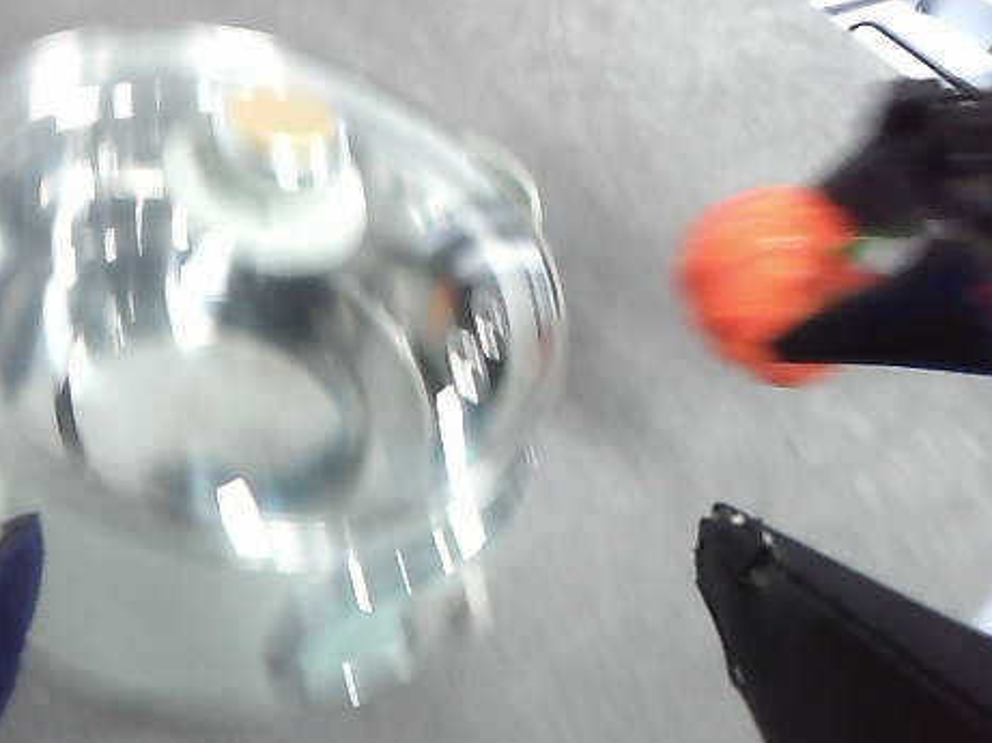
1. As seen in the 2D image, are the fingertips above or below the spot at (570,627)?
The fingertips appear above the spot at (570,627) in the 2D image.
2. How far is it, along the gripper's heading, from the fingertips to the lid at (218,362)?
34.0 centimeters in the pointing direction.
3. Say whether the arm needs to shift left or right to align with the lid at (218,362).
Easy: left.
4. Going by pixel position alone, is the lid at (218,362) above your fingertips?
Yes.
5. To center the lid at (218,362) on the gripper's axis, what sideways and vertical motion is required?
Move the gripper 7.9 centimeters left and 10.9 centimeters down.
